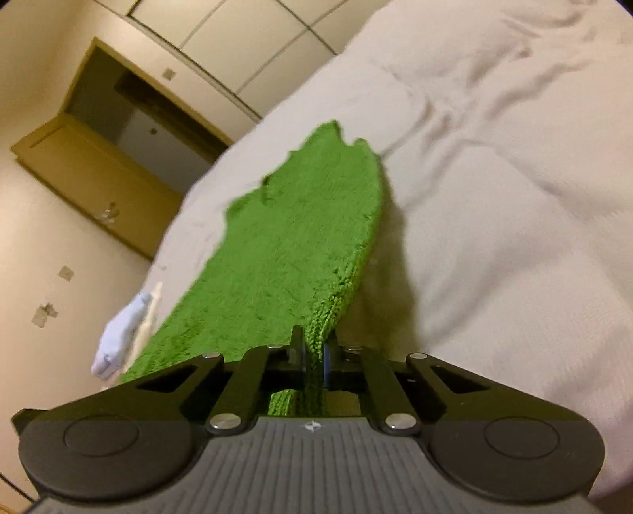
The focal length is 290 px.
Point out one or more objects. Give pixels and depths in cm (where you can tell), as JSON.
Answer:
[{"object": "bed cover", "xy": [495, 198], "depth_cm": 18.5}, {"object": "doorway", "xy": [130, 130], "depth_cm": 263.1}, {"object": "green sweater", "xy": [292, 244]}]

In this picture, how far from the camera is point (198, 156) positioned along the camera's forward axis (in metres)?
2.96

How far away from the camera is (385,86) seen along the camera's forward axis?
1.471ft

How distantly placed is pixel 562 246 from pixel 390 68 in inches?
18.89

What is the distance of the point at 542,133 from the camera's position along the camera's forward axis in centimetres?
17.0

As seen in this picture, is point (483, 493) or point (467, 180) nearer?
point (483, 493)

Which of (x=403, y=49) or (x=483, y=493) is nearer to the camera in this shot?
(x=483, y=493)

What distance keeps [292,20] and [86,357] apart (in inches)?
95.86

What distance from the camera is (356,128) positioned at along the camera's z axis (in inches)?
17.66

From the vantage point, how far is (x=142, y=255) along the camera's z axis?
189.0 cm

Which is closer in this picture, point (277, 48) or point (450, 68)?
point (450, 68)

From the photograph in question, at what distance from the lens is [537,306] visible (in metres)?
0.13

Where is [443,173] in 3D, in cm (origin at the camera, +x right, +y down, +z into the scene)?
(11.6, -9.1, 24.6)

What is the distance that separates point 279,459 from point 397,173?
30.5cm

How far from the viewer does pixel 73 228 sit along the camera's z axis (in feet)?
4.96

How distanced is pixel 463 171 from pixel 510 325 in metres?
0.15

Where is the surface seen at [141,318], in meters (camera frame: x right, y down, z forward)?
(-0.482, 0.127, 0.707)

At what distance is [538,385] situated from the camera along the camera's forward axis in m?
0.11
